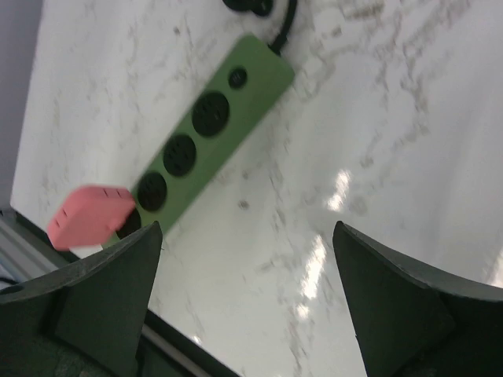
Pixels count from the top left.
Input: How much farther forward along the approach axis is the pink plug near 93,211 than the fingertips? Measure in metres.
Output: 0.066
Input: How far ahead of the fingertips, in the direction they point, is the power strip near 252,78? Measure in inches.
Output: 5.0
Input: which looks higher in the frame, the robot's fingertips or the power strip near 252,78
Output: the power strip near 252,78
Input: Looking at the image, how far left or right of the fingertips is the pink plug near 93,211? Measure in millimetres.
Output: left by 124
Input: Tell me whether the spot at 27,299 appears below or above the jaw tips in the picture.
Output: below
